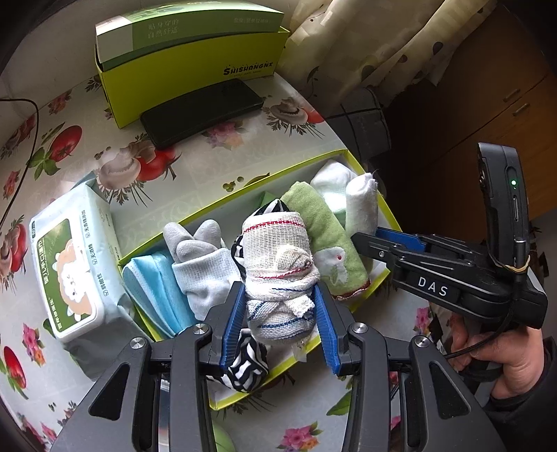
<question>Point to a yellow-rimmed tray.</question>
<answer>(x=385, y=209)</answer>
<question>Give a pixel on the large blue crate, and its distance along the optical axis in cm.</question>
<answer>Not in this picture.</answer>
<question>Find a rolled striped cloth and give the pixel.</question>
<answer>(x=279, y=264)</answer>
